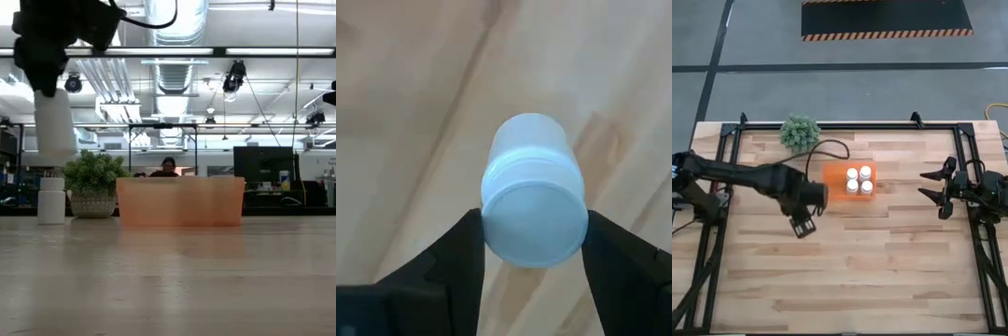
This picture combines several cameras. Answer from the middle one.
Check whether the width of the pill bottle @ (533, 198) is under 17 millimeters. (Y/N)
N
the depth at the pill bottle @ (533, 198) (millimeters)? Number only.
95
